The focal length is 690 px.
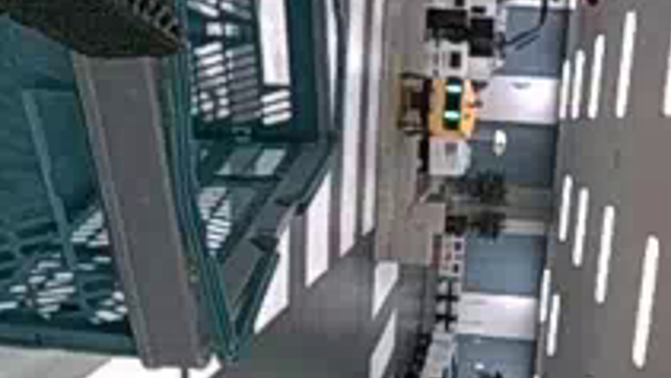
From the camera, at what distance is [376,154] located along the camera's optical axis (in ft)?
20.497

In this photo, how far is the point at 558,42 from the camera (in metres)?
10.082

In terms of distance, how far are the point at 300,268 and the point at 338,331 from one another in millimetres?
1410

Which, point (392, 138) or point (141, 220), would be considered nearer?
point (141, 220)

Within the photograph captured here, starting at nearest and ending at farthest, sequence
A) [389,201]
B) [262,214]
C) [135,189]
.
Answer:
1. [135,189]
2. [262,214]
3. [389,201]

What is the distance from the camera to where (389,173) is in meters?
6.870

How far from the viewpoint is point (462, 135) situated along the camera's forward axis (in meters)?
7.078

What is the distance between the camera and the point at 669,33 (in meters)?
6.262

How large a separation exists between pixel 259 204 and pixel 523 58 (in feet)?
33.739

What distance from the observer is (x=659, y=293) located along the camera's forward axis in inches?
226.78

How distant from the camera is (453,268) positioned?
1042.9 cm

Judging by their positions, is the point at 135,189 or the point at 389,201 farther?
the point at 389,201

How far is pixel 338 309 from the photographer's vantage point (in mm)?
5201

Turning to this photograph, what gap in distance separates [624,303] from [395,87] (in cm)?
330.6

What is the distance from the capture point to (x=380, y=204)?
6.684 metres

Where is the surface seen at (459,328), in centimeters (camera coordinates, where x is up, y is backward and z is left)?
(-218.2, -1048.5, -193.8)

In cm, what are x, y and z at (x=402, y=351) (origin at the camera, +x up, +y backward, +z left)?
(-227.6, -950.4, -94.3)

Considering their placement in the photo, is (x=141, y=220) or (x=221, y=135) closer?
(x=141, y=220)

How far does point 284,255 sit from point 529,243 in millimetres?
7318

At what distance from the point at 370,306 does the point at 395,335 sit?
216.3cm

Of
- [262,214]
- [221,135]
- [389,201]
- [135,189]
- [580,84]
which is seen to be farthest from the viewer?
[580,84]

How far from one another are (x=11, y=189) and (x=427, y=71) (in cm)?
884.6

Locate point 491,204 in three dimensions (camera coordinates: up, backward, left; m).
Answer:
(-0.237, -10.284, -2.372)
